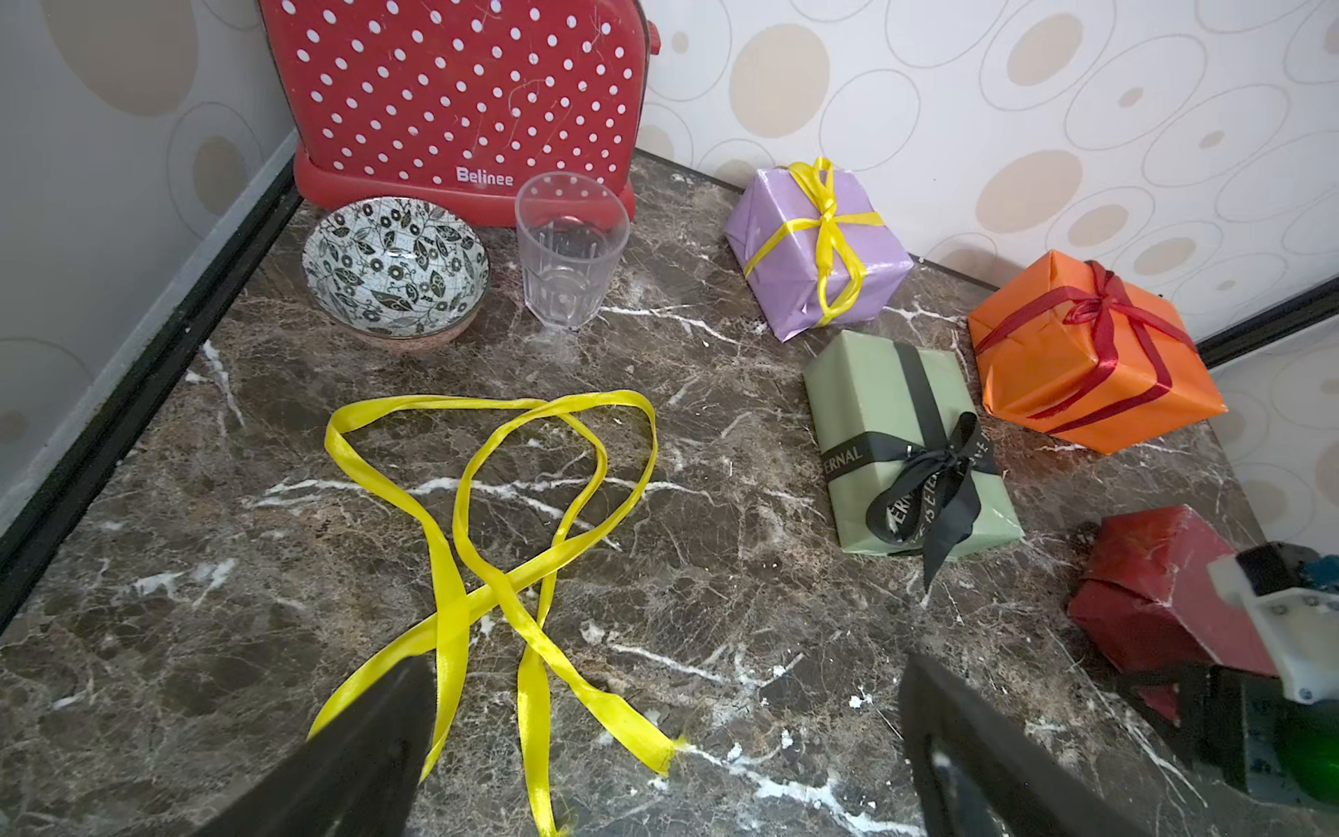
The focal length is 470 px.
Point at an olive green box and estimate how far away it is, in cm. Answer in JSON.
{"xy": [862, 391], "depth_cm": 39.2}
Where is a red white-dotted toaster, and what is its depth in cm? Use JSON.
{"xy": [464, 88], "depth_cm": 32.5}
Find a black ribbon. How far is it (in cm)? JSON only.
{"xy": [935, 461], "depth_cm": 36.3}
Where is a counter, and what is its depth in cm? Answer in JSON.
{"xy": [724, 579], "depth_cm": 35.7}
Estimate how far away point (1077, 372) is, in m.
0.446
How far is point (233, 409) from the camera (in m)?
0.308
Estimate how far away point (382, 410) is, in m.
0.331
